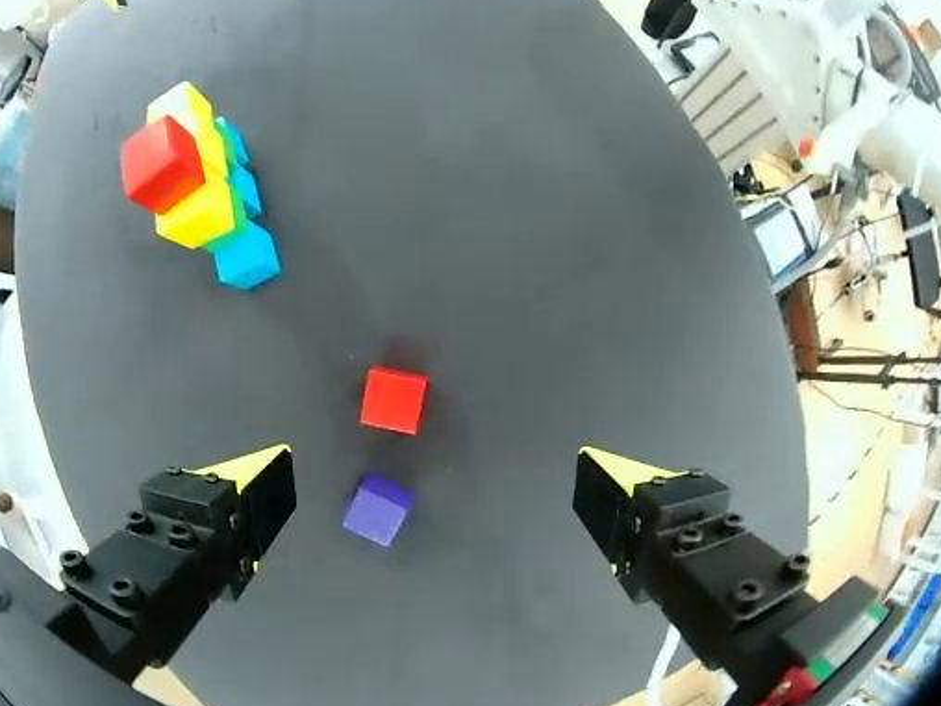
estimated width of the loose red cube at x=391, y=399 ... 3.3 cm
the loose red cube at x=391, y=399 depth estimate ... 20.3 cm
